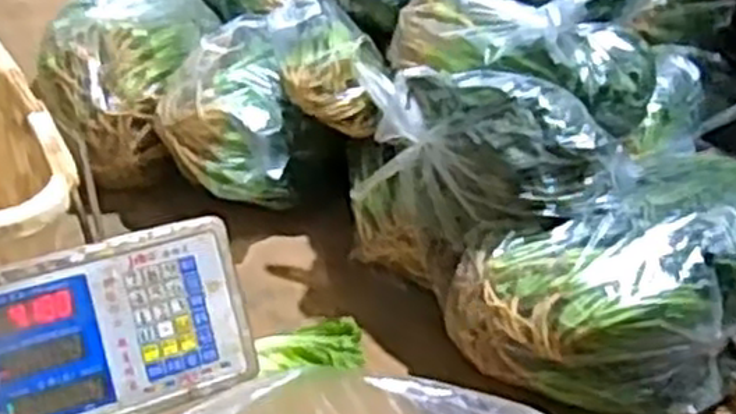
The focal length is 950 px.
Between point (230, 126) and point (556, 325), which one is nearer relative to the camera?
point (556, 325)

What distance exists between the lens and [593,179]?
3.770ft

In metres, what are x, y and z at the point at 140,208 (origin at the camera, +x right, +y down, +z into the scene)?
(-0.354, 0.002, 1.498)

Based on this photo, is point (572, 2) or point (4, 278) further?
point (572, 2)

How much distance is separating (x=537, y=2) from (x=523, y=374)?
479 millimetres

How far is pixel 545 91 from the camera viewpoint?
113.3cm

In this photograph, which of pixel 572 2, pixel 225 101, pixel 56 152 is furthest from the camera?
pixel 225 101

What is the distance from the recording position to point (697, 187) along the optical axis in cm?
120.7

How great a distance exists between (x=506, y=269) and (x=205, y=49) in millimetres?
612

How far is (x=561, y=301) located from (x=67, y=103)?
2.611ft

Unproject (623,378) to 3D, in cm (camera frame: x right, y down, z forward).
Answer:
(31.2, 20.9, 115.9)

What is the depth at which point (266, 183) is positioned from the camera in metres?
1.364

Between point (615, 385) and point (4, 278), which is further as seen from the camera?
point (615, 385)

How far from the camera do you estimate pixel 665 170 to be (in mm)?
1254

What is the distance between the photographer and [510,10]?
1.238m

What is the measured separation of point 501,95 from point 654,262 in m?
0.264

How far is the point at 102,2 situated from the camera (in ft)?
4.937

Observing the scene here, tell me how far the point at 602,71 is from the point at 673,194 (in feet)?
0.588

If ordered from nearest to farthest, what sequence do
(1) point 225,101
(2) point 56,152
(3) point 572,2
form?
(2) point 56,152
(3) point 572,2
(1) point 225,101

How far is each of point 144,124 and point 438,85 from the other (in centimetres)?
50.4

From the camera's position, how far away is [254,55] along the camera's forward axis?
4.617 feet

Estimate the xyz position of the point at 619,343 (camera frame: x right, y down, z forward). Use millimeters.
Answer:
(297, 161, 1121)

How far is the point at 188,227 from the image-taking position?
84.0 cm
